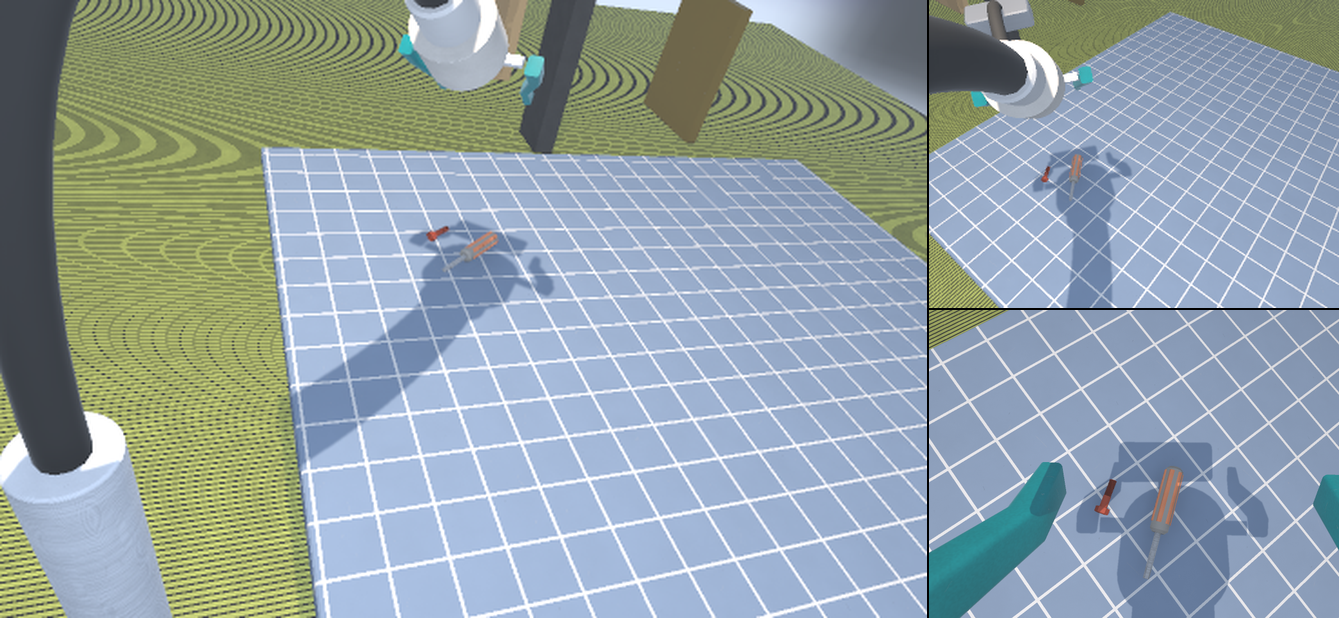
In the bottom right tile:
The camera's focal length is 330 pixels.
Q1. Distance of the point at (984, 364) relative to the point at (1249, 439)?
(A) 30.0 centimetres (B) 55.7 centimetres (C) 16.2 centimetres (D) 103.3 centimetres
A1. A

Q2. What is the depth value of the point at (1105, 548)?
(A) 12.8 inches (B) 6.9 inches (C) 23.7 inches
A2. A

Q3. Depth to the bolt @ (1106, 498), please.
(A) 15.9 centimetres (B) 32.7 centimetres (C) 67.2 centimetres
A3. B

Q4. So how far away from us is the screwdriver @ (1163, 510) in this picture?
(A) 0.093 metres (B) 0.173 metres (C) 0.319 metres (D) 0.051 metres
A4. C

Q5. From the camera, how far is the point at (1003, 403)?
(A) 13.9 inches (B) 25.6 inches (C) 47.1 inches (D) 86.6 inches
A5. A

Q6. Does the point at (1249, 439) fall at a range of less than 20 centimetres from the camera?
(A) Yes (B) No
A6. B

